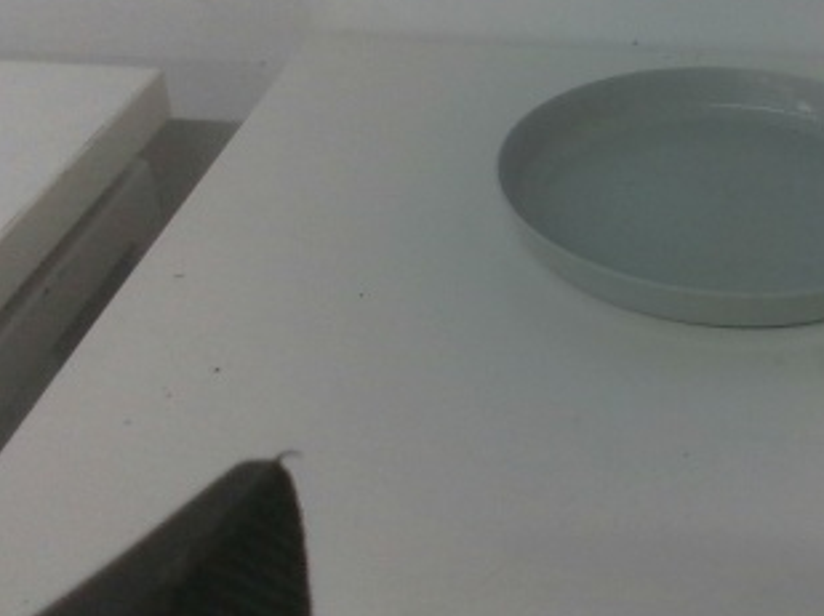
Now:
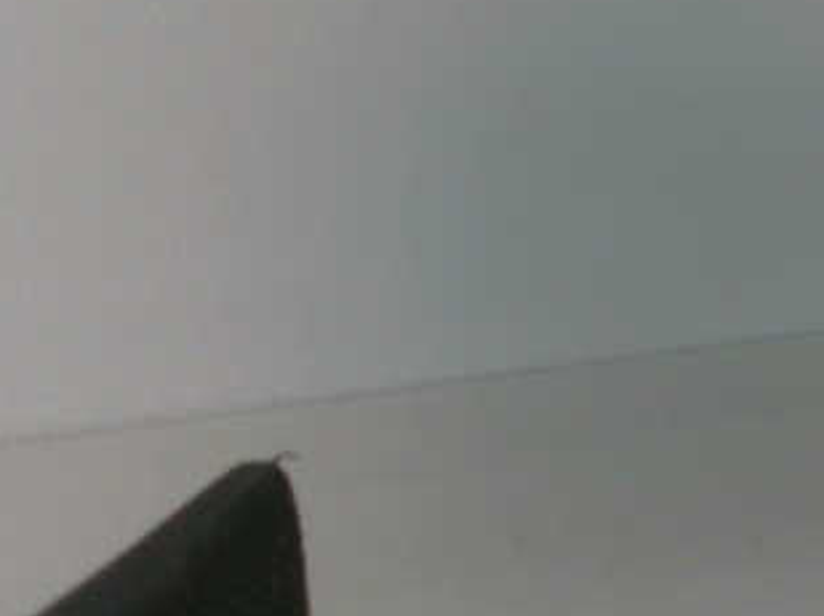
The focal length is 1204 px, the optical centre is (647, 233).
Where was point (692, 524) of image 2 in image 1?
out of view
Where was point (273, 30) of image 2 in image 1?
out of view
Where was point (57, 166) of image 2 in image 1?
out of view
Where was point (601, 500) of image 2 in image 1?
out of view
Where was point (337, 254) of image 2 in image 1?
out of view
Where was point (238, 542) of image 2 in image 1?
on the gripper
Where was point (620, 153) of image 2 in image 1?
out of view
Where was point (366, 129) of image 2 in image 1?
out of view
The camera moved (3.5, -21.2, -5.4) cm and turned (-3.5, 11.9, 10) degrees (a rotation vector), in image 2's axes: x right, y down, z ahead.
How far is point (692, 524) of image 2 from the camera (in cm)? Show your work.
In image 1: out of view, so can't triangulate
Depth by eye ≈ 57.9 cm
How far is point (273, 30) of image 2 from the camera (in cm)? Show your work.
In image 1: out of view, so can't triangulate
Depth by eye ≈ 53.2 cm
